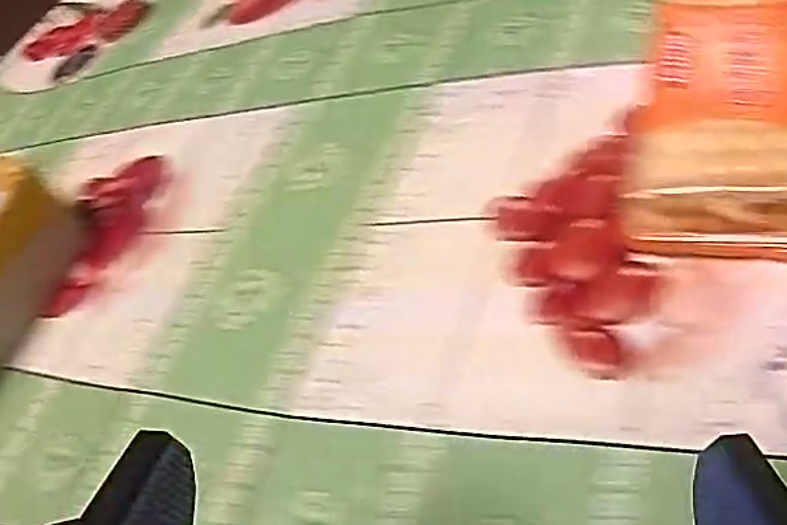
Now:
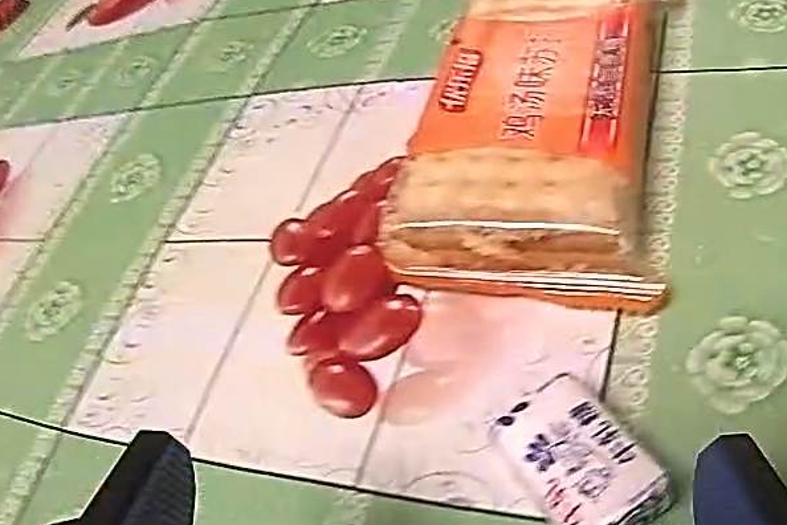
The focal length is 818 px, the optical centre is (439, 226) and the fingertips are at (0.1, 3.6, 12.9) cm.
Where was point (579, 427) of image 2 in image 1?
out of view
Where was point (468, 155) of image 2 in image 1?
[701, 128]
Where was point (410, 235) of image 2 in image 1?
[660, 202]
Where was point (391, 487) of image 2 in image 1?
[665, 441]
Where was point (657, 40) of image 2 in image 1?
out of view
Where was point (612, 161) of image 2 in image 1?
out of view
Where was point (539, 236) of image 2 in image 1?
[781, 199]
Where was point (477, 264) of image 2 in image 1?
[724, 228]
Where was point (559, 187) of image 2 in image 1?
out of view
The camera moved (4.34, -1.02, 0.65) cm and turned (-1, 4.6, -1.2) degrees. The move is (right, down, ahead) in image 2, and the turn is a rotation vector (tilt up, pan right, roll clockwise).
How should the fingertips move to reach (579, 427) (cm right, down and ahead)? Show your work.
Match in image 1: out of view, so can't triangulate
Depth by eye ≈ 14.7 cm
Right of the camera = (x − centre x) × depth ÷ focal length = (579 − 439) × 14.7 ÷ 818 = 2.5 cm
Down from the camera = (y − centre y) × depth ÷ focal length = (427 − 226) × 14.7 ÷ 818 = 3.6 cm
From the fingertips = (right, down, depth) − fingertips = (2.5, 3.6, 14.7) − (0.1, 3.6, 12.9) = (2.4, 0.0, 1.8) cm
Would closing now pinch that exact spot? no
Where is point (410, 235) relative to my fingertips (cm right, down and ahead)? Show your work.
Match in image 1: (660, 202)
Lens distortion: small
Without the rotation = (660, 202) rotated by (1, -4.6, 1.2) degrees = (592, 192)
Parallax in x = 592 − 410 = 182 px
Pixels from centre = 592 − 439 = 153 px
Depth = (focal length × move right − pixels from centre × move ahead) ÷ parallax = (818 × 4.34 − 153 × 0.65) ÷ 182 = (3550.12 − 99.45) ÷ 182 = 3450.67 ÷ 182 = 19.0 cm
Right of the camera = (x − centre x) × depth ÷ focal length = (410 − 439) × 19.0 ÷ 818 = -0.7 cm
Down from the camera = (y − centre y) × depth ÷ focal length = (235 − 226) × 19.0 ÷ 818 = 0.2 cm
From the fingertips = (right, down, depth) − fingertips = (-0.7, 0.2, 19.0) − (0.1, 3.6, 12.9) = (-0.8, -3.4, 6.1) cm
Would closing now pinch that exact spot? no
